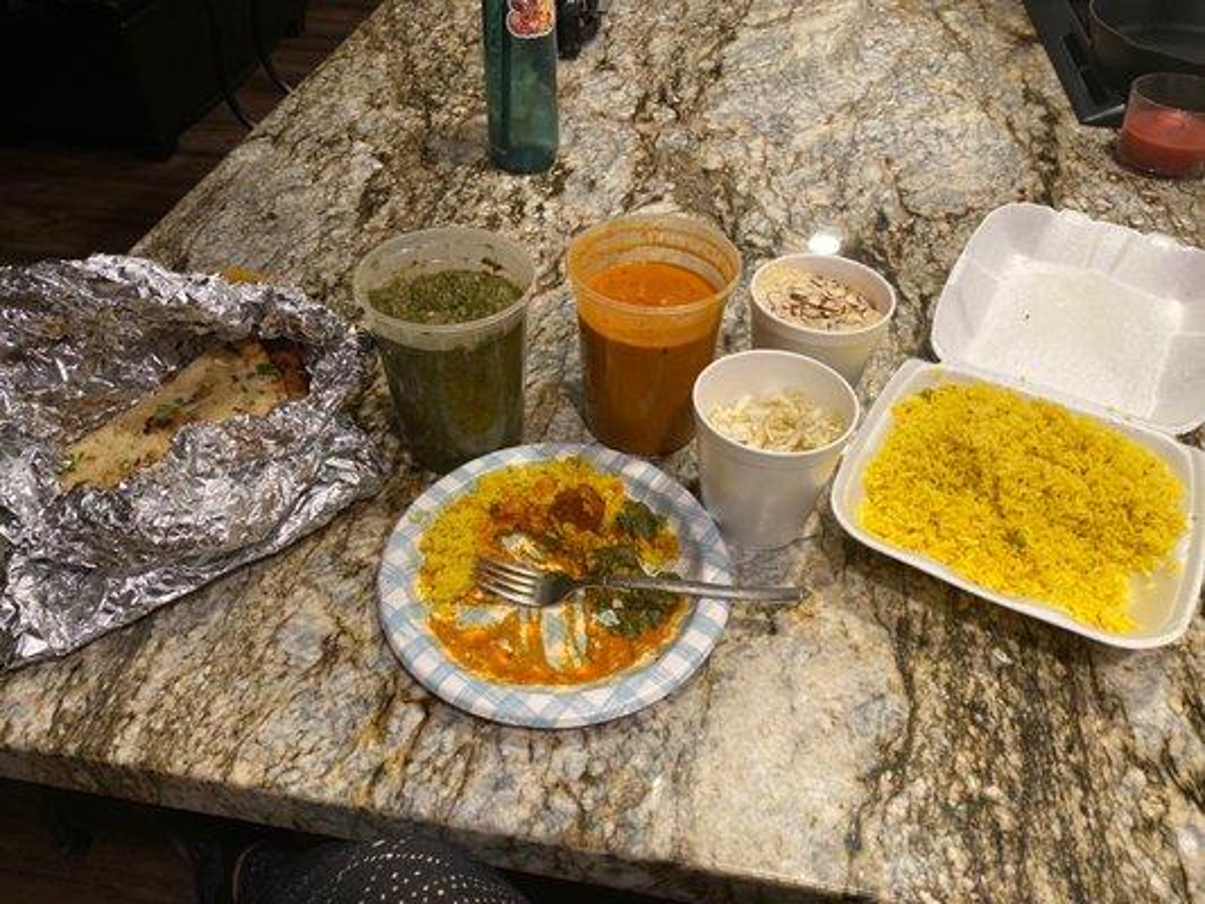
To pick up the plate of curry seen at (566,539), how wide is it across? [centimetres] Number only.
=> 21.1
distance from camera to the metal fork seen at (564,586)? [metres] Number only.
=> 0.858
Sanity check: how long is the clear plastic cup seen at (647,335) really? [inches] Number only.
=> 6.2
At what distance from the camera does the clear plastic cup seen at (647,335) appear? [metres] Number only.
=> 0.912
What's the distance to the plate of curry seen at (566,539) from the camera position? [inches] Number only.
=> 35.2
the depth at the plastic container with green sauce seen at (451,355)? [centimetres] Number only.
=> 89.5
